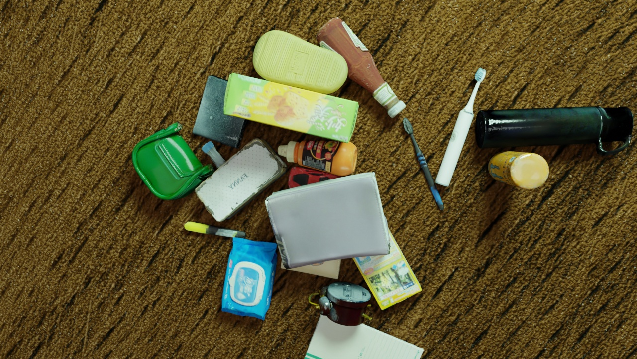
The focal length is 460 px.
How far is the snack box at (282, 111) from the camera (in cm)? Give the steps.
Edge pixels: (224, 93), (355, 123)
Real span ≈ 23.2 cm
Apparent span = √((355 − 224)² + (123 − 93)²) = 134 px
Depth = focal length × real span ÷ apparent span = 460 × 23.2 ÷ 134 = 79.6 cm
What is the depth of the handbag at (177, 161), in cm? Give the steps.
Edge pixels: (145, 137), (188, 194)
Real span ≈ 13.7 cm
Apparent span = √((188 − 145)² + (194 − 137)²) = 71 px
Depth = focal length × real span ÷ apparent span = 460 × 13.7 ÷ 71 = 88.8 cm
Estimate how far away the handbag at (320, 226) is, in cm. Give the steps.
Edge pixels: (274, 235), (383, 211)
Real span ≈ 20.1 cm
Apparent span = √((383 − 274)² + (235 − 211)²) = 112 px
Depth = focal length × real span ÷ apparent span = 460 × 20.1 ÷ 112 = 82.6 cm
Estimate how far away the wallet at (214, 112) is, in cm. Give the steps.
Edge pixels: (226, 80), (210, 139)
Real span ≈ 11.9 cm
Apparent span = √((226 − 210)² + (139 − 80)²) = 61 px
Depth = focal length × real span ÷ apparent span = 460 × 11.9 ÷ 61 = 89.7 cm
